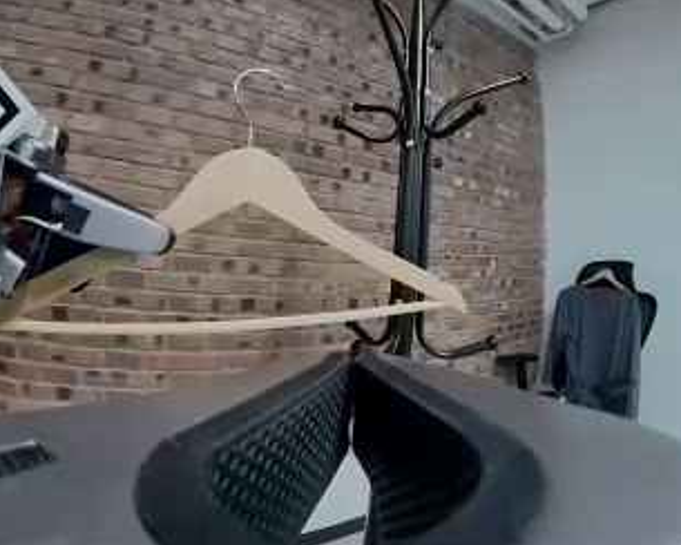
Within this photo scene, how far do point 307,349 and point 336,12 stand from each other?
4.153 feet

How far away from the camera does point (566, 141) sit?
167.2 cm

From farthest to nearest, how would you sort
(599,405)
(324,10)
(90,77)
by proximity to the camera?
1. (599,405)
2. (324,10)
3. (90,77)

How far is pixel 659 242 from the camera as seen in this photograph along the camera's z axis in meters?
1.297

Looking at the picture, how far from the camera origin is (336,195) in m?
1.159

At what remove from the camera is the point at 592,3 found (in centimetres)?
125.8

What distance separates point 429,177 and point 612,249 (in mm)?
1666

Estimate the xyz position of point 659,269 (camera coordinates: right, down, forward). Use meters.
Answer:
(1.563, 0.089, 1.312)

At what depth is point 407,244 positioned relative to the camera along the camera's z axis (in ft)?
1.627

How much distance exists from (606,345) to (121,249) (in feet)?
6.041

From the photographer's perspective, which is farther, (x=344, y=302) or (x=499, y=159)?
(x=499, y=159)

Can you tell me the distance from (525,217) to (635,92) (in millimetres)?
942

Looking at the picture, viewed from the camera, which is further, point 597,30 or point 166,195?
point 597,30

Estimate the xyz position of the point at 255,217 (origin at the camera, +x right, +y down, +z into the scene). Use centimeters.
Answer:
(-26.8, -16.4, 104.0)

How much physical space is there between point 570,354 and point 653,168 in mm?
1041

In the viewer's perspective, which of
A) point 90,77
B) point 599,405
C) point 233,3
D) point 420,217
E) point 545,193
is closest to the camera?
point 420,217

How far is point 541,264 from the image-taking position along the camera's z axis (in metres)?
1.871

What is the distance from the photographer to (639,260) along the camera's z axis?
1.398 metres

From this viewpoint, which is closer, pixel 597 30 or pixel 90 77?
pixel 90 77

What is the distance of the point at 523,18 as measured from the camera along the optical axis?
4.504 ft

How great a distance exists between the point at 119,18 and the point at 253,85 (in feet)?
1.585

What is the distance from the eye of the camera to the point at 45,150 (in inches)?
7.46

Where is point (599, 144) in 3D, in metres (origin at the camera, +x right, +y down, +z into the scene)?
(1.464, -0.636, 1.496)
